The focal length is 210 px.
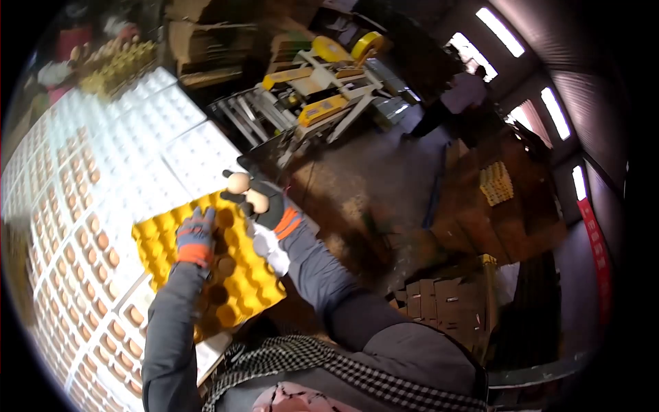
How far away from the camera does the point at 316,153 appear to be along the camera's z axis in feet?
5.960

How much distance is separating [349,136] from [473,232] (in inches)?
59.59

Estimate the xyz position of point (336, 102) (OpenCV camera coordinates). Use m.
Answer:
(0.090, -0.526, 1.061)

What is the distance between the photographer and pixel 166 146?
19.04 inches

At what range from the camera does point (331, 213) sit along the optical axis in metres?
1.621

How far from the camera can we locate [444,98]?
221.9 cm

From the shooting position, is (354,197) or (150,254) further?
(354,197)

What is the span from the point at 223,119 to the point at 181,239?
658mm

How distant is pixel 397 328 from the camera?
0.215 metres

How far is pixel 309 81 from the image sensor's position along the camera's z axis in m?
0.975

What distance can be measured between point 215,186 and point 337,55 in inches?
41.59

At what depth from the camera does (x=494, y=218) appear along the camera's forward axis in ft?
4.876

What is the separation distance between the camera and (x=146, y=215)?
396 millimetres

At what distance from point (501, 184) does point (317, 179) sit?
1783 mm

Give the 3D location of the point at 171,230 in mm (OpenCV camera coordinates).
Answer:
(-344, 72, 396)

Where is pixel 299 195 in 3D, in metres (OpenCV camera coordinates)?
(-0.142, -0.025, 1.481)

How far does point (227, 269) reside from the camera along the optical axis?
1.350 ft

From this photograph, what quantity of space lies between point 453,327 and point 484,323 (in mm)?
219

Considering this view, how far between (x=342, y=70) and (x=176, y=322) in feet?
3.966
